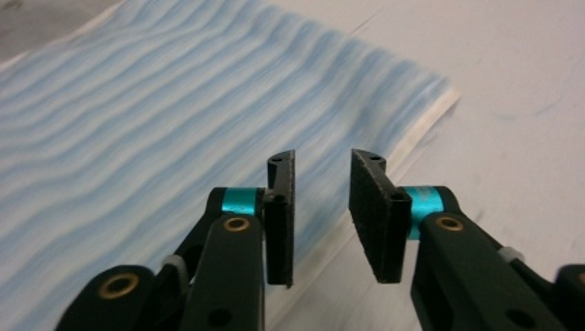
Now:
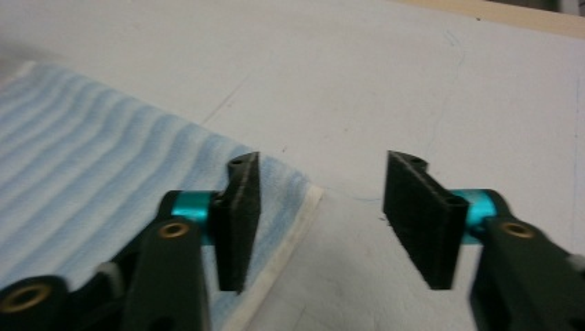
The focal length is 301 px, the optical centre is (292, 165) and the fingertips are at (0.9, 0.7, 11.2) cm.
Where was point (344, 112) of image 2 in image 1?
[476, 46]
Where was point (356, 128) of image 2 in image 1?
[489, 61]
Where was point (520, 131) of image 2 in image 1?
out of view
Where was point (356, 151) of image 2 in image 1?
[489, 79]
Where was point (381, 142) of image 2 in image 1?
[515, 76]
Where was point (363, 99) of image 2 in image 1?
[496, 38]
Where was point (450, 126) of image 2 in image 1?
out of view
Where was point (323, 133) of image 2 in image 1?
[455, 60]
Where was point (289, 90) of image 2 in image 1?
[420, 22]
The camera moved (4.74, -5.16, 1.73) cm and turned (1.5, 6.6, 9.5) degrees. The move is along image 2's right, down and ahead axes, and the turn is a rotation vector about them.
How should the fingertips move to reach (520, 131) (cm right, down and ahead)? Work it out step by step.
Match in image 1: out of view, so can't triangulate
Depth ≈ 17.5 cm
Right of the camera ≈ 13.5 cm
Down from the camera ≈ -2.0 cm
Offset = (right, down, depth) − fingertips = (13.5, -2.0, 17.5) − (0.9, 0.7, 11.2) = (12.6, -2.7, 6.3) cm
Between the fingers? no
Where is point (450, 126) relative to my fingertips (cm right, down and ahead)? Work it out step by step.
Match in image 1: out of view, so can't triangulate
Depth ≈ 18.1 cm
Right of the camera = (x − centre x) × depth / focal length = (450 − 292) × 18.1 / 301 = 9.5 cm
Down from the camera = (y − centre y) × depth / focal length = (126 − 165) × 18.1 / 301 = -2.3 cm
Offset = (right, down, depth) − fingertips = (9.5, -2.3, 18.1) − (0.9, 0.7, 11.2) = (8.6, -3.0, 6.9) cm
Between the fingers? no
